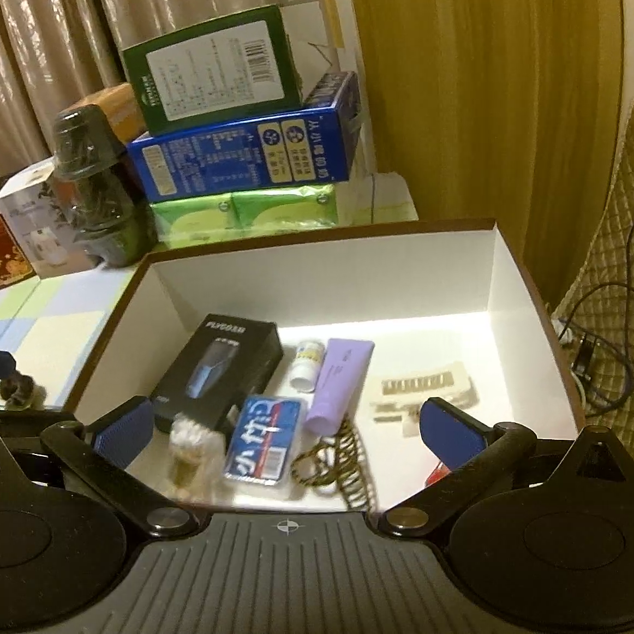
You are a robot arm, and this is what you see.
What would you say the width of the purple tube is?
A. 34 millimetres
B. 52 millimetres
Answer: A.
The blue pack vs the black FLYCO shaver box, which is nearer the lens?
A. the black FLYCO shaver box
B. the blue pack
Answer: B.
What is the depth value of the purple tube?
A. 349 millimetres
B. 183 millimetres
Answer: A.
